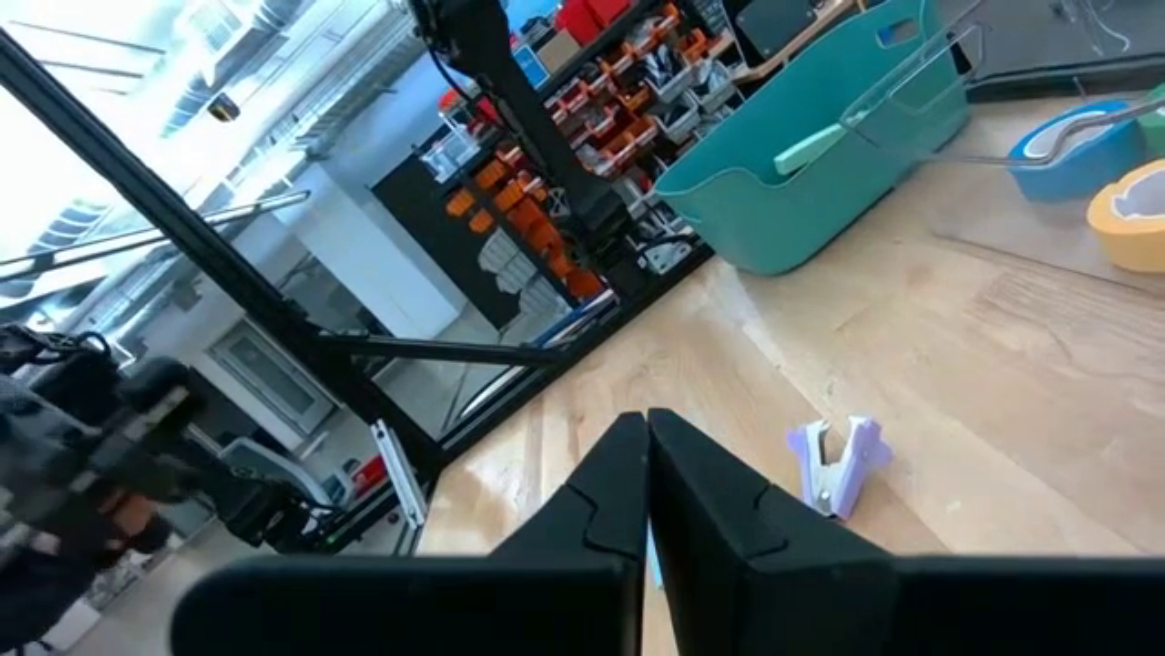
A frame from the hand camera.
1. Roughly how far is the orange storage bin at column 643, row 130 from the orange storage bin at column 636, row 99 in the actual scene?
Approx. 12.0 cm.
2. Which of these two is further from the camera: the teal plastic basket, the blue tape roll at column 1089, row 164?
The teal plastic basket.
